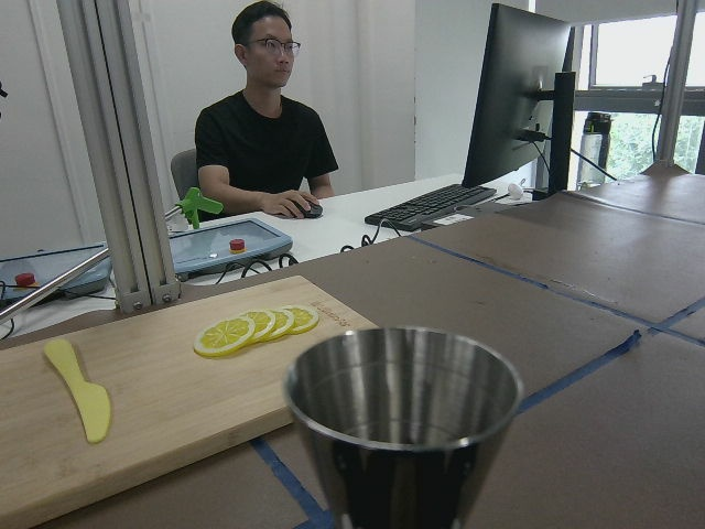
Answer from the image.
Please report the distance between the lens and the point at column 559, row 189. In millimetres, please. Reply in plain English.
=> Somewhere near 1129 mm.
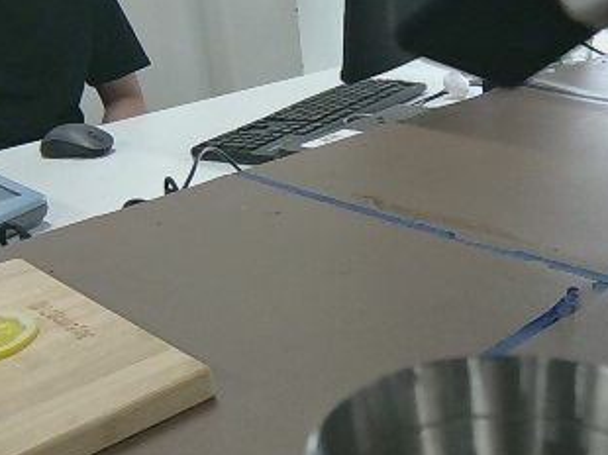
Please report the distance between the lens and the point at column 204, row 446. In millimetres, please. Reply in plain English.
=> Somewhere near 439 mm.
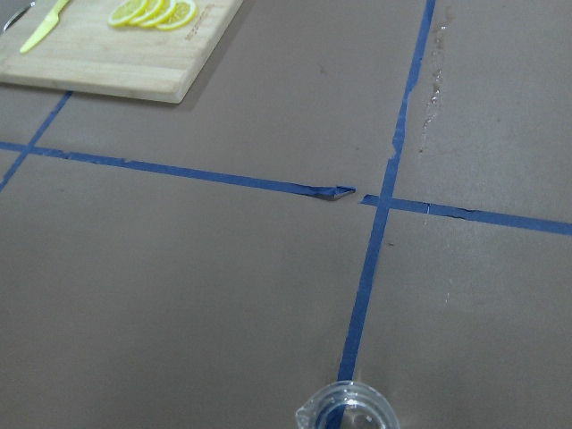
Please report the distance between the lens and the point at column 46, row 99. In millimetres, please. Reply in plain English.
=> Somewhere near 505 mm.
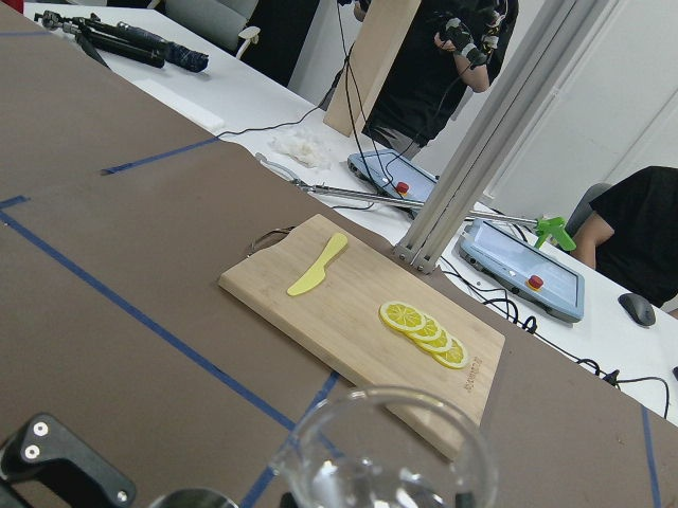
Please report the distance between the lens and the point at column 264, row 344. In millimetres, please. Reply in plain English.
=> Somewhere near 526 mm.
